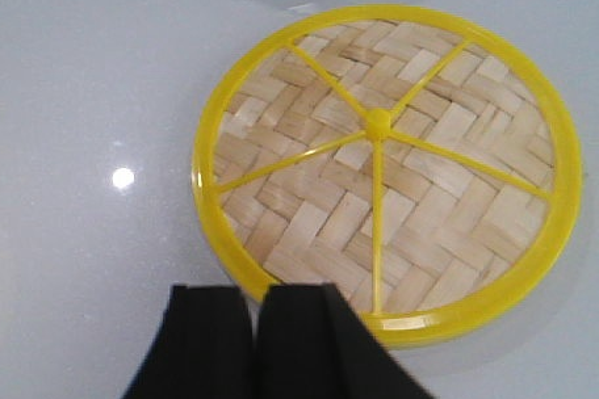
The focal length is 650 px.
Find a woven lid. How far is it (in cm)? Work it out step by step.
Pixel: (388, 155)
Endpoints: (208, 104), (567, 233)
Span in pixels = sqrt((567 - 208)^2 + (233 - 104)^2) = 381 px
Actual span: about 21.6 cm
Distance = focal length * actual span / span in pixels = 650 * 21.6 / 381 = 36.9 cm
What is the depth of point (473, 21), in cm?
44.0
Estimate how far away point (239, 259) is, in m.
0.35
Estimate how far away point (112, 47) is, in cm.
46.5
